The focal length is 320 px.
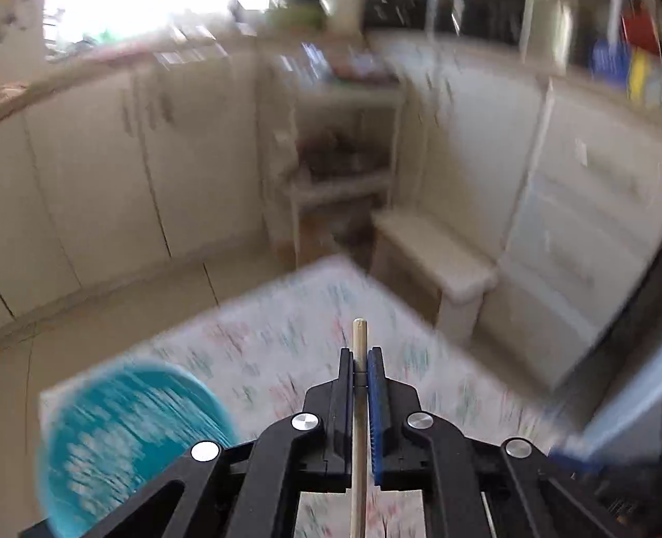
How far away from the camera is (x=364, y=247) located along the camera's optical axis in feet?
3.62

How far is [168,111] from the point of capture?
2.258 feet

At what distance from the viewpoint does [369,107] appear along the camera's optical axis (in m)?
0.99

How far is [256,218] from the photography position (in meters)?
1.12

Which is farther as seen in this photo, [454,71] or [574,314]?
[454,71]

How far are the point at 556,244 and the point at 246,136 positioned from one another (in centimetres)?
90.5

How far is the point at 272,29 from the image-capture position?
2.435 ft

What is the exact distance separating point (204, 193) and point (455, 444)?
1.04 metres

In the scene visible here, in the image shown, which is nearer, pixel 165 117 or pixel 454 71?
pixel 454 71

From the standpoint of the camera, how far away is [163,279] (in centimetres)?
105.0

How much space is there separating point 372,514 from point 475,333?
78.4cm

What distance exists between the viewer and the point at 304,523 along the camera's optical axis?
0.21m

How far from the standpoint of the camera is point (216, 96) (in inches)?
27.87

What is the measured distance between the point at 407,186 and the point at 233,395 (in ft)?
2.79

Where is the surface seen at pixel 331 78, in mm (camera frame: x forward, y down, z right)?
(698, -475, -7)

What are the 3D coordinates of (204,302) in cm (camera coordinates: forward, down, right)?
(98.9, 10.8, -41.4)

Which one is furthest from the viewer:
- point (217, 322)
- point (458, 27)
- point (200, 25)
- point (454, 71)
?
point (200, 25)

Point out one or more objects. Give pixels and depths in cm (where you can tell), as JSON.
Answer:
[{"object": "pale wooden chopstick", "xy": [358, 459]}, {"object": "teal perforated utensil holder", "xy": [123, 439]}, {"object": "floral tablecloth", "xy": [274, 350], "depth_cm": 35.9}]
